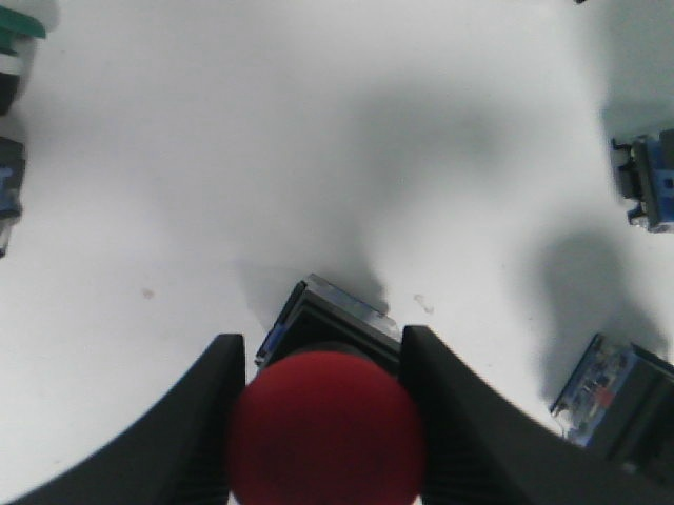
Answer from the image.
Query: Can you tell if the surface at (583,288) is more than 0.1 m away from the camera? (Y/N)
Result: Y
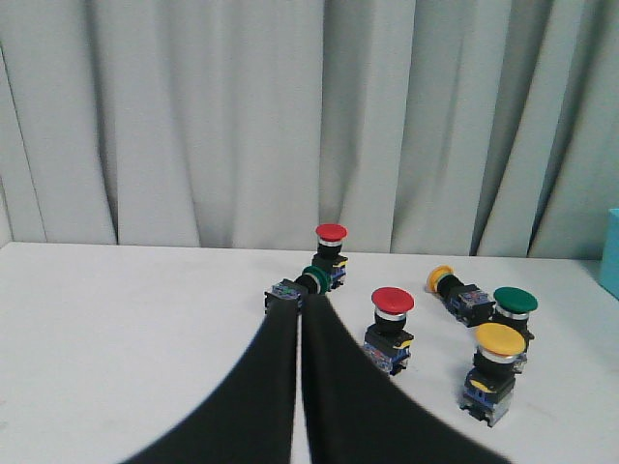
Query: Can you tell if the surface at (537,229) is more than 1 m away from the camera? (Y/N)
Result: N
